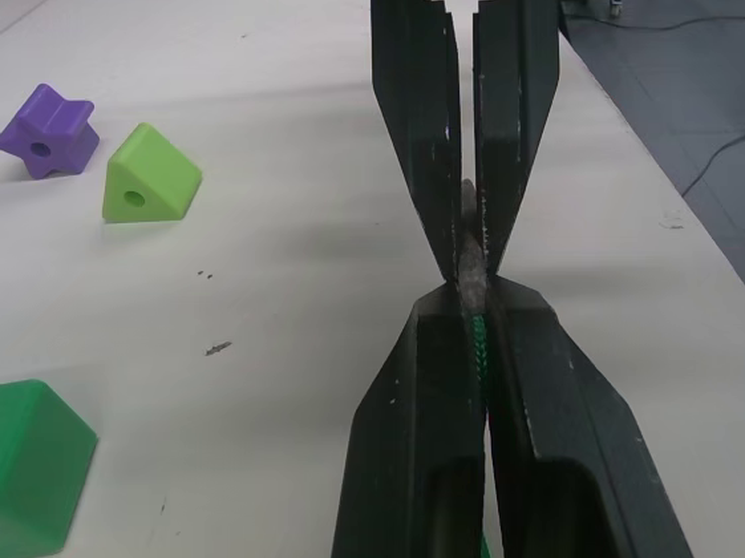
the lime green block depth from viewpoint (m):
0.198
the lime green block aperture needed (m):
0.037
